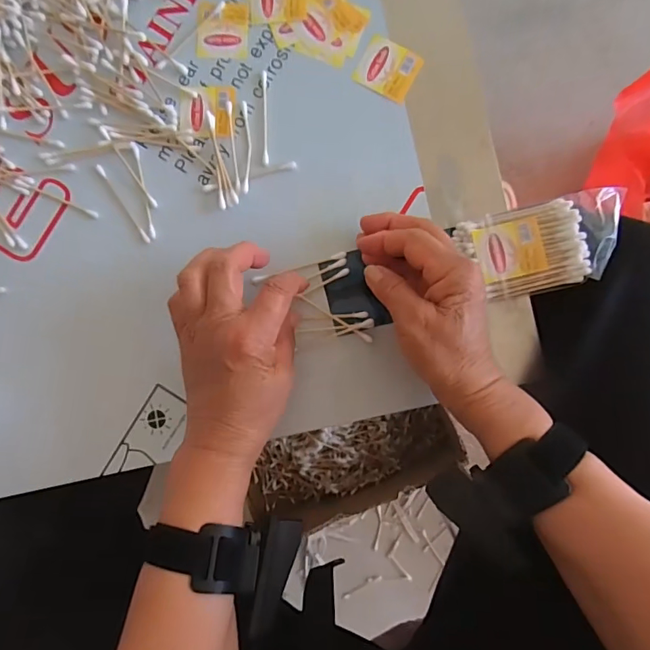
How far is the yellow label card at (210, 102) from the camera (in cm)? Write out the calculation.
Edges: (179, 106), (235, 106)
Real size ≈ 4.3 cm
Size in the image = 235 - 179 = 56 px
Focal length ≈ 480 px
Distance = focal length × real size / size in the image = 480 × 4.3 / 56 = 36.9 cm
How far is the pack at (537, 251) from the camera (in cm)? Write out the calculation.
Edges: (452, 239), (624, 195)
Real size ≈ 12.3 cm
Size in the image = √((624 - 452)² + (239 - 195)²) = 178 px
Distance = focal length × real size / size in the image = 480 × 12.3 / 178 = 33.2 cm
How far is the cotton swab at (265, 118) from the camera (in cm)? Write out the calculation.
Edges: (264, 70), (266, 166)
Real size ≈ 7.4 cm
Size in the image = √((266 - 264)² + (166 - 70)²) = 96 px
Distance = focal length × real size / size in the image = 480 × 7.4 / 96 = 37.0 cm
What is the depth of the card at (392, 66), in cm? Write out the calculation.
Edges: (362, 55), (414, 81)
Real size ≈ 4.4 cm
Size in the image = √((414 - 362)² + (81 - 55)²) = 58 px
Distance = focal length × real size / size in the image = 480 × 4.4 / 58 = 36.4 cm
